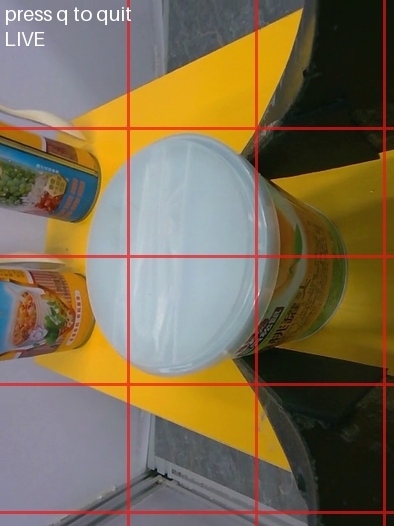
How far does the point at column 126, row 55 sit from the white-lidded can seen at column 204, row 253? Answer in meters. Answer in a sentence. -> Measured in 3D, the distance from the white-lidded can seen at column 204, row 253 to the point at column 126, row 55 is 0.754 m.
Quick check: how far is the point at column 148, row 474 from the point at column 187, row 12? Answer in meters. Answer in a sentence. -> The vector from the point at column 148, row 474 to the point at column 187, row 12 has a length of 1.024 m.
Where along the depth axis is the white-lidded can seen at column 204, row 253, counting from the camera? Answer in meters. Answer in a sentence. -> From the lens, the white-lidded can seen at column 204, row 253 is about 0.085 m away.
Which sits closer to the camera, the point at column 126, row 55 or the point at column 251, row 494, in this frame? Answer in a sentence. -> Between the point at column 126, row 55 and the point at column 251, row 494, the one that comes first in depth is the point at column 251, row 494.
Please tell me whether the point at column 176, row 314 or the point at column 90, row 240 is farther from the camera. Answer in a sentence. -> In this photo, of the point at column 176, row 314 and the point at column 90, row 240, the more distant one is the point at column 90, row 240.
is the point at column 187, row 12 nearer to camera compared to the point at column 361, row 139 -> no
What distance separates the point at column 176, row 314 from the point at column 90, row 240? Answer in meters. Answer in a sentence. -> From the point at column 176, row 314 to the point at column 90, row 240 it is 0.050 m.
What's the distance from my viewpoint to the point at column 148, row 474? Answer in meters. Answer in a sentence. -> The depth of the point at column 148, row 474 is 0.668 m.
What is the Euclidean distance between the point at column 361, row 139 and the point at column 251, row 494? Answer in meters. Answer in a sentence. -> The point at column 361, row 139 and the point at column 251, row 494 sit about 0.601 m from each other.
